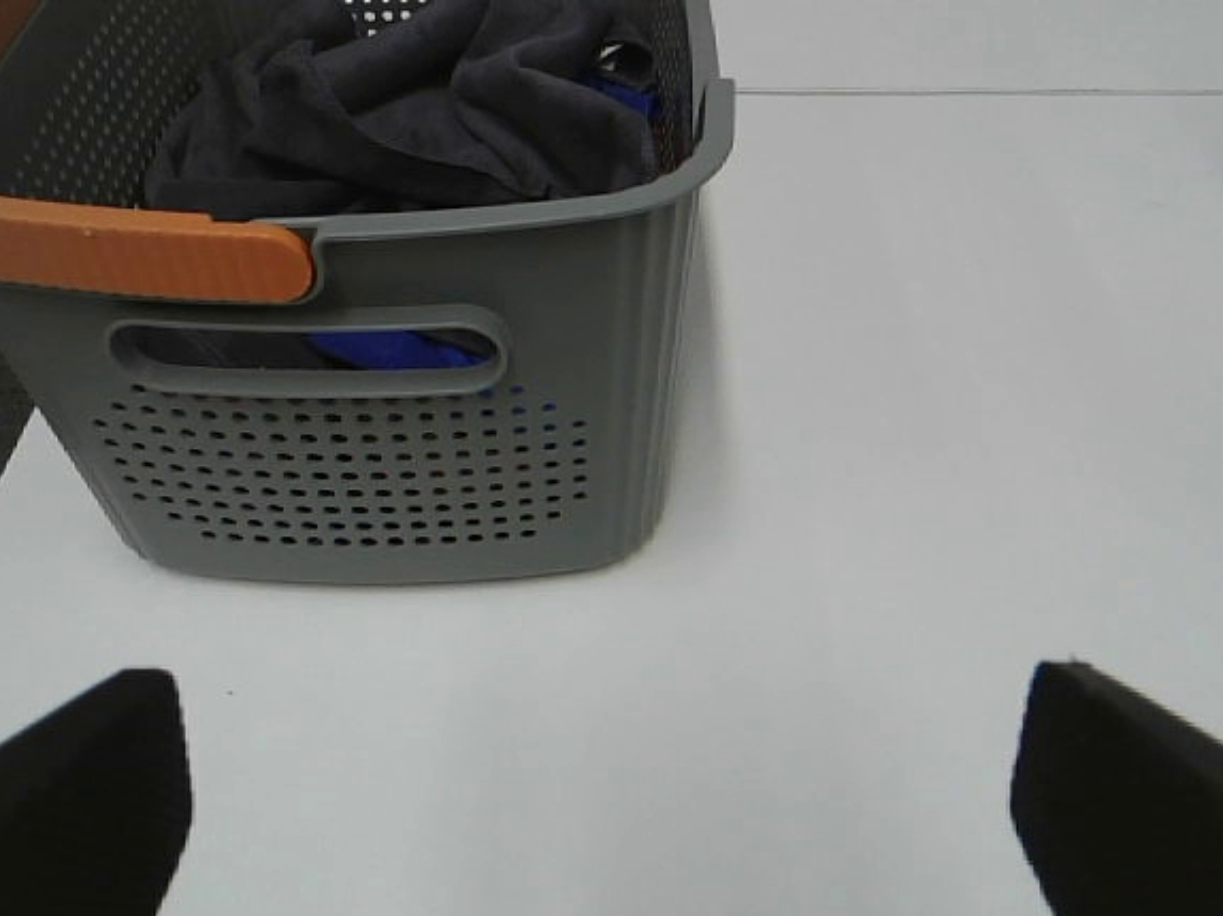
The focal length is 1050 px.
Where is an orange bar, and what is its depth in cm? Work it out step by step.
Position in the image: (120, 246)
Edges: (113, 293), (121, 208)
Size in pixels = √((121 − 113)² + (293 − 208)²) = 85 px
Physical size ≈ 2.5 cm
Distance from the camera = focal length × physical size ÷ size in pixels = 1050 × 2.5 ÷ 85 = 30.9 cm
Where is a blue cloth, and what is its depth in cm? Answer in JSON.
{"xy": [384, 348], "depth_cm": 44.3}
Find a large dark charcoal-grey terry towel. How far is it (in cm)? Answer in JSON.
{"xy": [405, 96], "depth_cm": 53.4}
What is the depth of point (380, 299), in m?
0.306
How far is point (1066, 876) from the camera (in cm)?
11.1
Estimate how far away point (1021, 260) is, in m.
0.587
